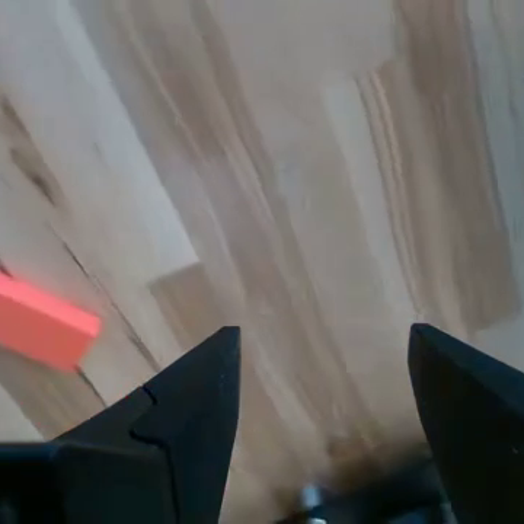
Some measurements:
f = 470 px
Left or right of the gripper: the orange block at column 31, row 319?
The orange block at column 31, row 319? left.

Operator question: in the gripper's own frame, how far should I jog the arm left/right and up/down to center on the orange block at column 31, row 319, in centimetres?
Go 13.7 cm left and 5.2 cm down.

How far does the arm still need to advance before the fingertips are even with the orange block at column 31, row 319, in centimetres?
Something like 11.1 cm.

